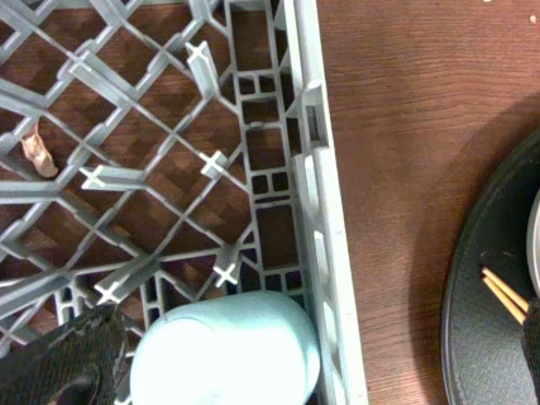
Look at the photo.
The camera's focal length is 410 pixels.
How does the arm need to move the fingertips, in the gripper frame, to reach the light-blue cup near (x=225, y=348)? Looks like 1.7 inches left, 2.7 inches down and 2.1 inches forward.
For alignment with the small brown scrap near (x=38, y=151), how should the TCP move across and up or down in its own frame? The alignment correction needed for the small brown scrap near (x=38, y=151) in the end effector's frame is 7.4 inches left and 1.1 inches down.
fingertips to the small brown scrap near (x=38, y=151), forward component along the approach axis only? The small brown scrap near (x=38, y=151): 6.8 inches.
